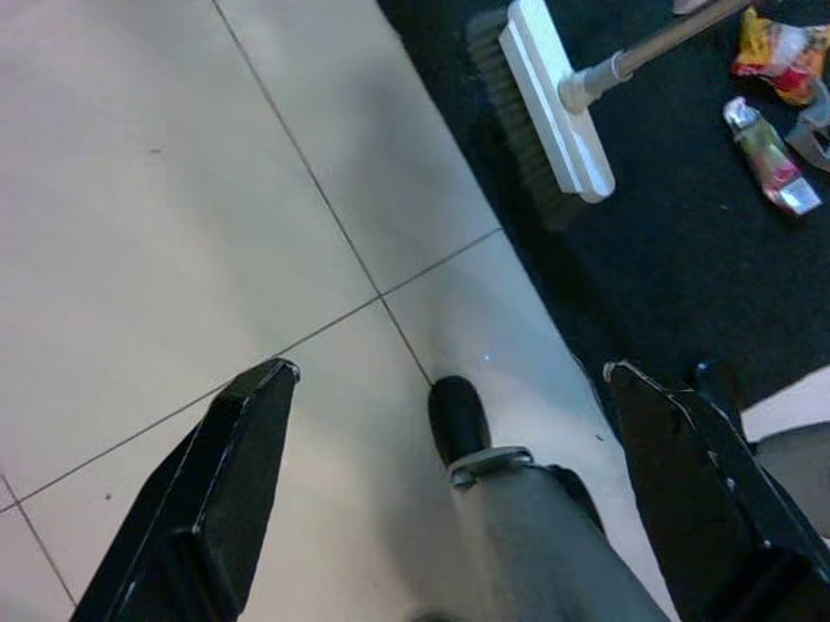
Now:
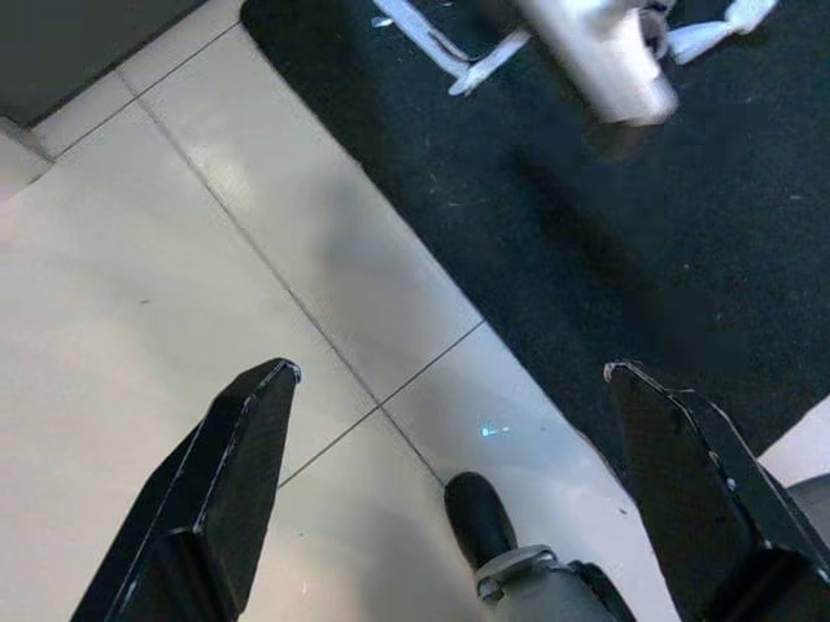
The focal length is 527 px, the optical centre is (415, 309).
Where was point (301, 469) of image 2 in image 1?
[297, 344]
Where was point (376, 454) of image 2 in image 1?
[370, 343]
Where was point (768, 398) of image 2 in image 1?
[768, 354]
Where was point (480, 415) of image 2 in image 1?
[480, 322]
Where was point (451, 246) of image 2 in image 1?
[482, 145]
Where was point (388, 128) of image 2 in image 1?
[436, 4]
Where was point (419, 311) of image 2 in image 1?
[436, 207]
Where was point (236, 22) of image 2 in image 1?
out of view
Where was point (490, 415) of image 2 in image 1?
[490, 324]
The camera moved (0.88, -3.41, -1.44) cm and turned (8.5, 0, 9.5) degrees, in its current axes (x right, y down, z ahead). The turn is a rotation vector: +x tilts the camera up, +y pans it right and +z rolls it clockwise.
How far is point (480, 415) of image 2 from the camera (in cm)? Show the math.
Same point in image 1: (480, 322)
Lens distortion: small
Without the rotation = (480, 322) rotated by (-8.5, 0, -9.5) degrees = (489, 390)
Disparity in y = 390 - 415 = -25 px
Pixels from centre = 390 - 309 = 81 px
Depth = (focal length · move down - pixels from centre · move ahead) / disparity = (527 · (-3.41) - 81 · (-1.44)) / (-25) = (-1797.07 - (-116.64)) / (-25) = -1680.43 / (-25) = 67.2 cm
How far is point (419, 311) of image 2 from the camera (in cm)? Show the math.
Same point in image 1: (436, 207)
Lens distortion: small
Without the rotation = (436, 207) rotated by (-8.5, 0, -9.5) degrees = (425, 284)
Disparity in y = 284 - 311 = -27 px
Pixels from centre = 284 - 309 = -25 px
Depth = (focal length · move down - pixels from centre · move ahead) / disparity = (527 · (-3.41) - (-25) · (-1.44)) / (-27) = (-1797.07 - 36) / (-27) = -1833.07 / (-27) = 67.9 cm
